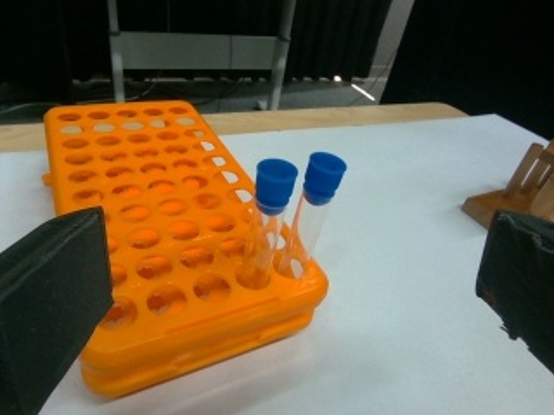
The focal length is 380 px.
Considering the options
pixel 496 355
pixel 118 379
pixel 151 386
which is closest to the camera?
pixel 118 379

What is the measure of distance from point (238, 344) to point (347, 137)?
0.326m

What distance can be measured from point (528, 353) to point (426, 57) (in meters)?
1.397

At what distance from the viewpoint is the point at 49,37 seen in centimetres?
132.5

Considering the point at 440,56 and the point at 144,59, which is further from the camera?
the point at 144,59

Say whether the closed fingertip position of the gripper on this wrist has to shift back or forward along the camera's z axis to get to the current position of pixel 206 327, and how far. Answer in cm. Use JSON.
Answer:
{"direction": "forward", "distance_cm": 5.5}

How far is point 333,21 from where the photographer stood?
228.1cm

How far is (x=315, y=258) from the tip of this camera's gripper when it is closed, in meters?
0.174

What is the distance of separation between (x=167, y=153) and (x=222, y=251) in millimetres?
105

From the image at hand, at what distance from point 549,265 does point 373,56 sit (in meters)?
2.777

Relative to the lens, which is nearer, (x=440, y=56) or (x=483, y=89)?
(x=483, y=89)

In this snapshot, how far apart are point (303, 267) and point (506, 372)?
0.480 feet

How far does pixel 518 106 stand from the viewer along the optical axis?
114.9 cm

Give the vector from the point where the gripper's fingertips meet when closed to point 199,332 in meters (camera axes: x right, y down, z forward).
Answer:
(-0.039, 0.049, 0.054)

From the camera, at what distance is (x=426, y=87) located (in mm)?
1453

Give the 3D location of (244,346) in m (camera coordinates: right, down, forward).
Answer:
(-0.017, 0.073, 0.197)

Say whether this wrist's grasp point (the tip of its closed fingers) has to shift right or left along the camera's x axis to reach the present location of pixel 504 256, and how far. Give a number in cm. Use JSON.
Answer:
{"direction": "right", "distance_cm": 4.4}

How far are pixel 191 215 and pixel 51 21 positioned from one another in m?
1.460

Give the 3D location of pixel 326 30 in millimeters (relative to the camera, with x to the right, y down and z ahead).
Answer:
(296, -1077, 2294)

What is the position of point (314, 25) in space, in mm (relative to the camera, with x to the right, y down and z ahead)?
(218, -1085, 2242)

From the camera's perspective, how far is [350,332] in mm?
235

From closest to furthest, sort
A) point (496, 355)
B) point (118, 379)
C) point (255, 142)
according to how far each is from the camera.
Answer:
point (118, 379) → point (496, 355) → point (255, 142)

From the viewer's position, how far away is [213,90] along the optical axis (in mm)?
2124

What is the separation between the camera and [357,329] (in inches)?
9.36

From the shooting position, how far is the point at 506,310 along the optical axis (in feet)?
0.266

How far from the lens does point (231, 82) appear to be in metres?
2.275

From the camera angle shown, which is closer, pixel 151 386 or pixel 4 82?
pixel 151 386
